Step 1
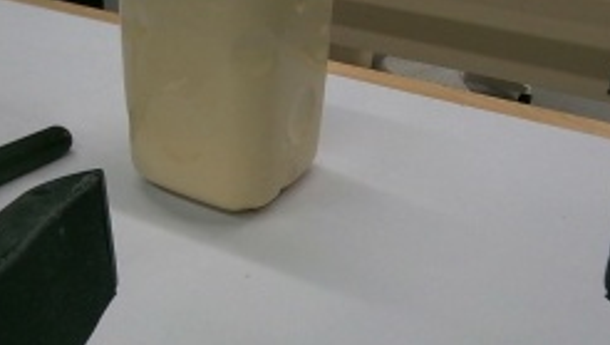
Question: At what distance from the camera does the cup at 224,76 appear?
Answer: About 22.4 cm

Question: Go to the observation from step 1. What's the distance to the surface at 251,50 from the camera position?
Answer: About 21.9 cm

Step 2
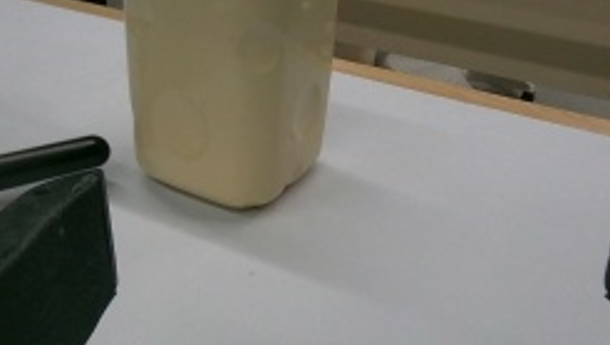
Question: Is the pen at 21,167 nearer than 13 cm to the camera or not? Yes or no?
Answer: No

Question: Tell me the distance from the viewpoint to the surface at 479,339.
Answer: About 20.7 cm

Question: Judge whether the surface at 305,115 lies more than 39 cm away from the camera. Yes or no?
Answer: No

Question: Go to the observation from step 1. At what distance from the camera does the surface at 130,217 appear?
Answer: About 25.9 cm

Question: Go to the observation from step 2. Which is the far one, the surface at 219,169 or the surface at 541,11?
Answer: The surface at 541,11

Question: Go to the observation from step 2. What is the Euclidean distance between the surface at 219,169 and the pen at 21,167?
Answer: About 9.2 cm

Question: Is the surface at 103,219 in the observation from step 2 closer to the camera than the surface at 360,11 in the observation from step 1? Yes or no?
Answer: Yes

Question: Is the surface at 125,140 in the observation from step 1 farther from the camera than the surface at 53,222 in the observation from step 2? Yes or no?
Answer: Yes

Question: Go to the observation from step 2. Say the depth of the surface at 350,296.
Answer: About 22.1 cm

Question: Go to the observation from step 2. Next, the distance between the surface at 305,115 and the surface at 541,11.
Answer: About 121.1 cm

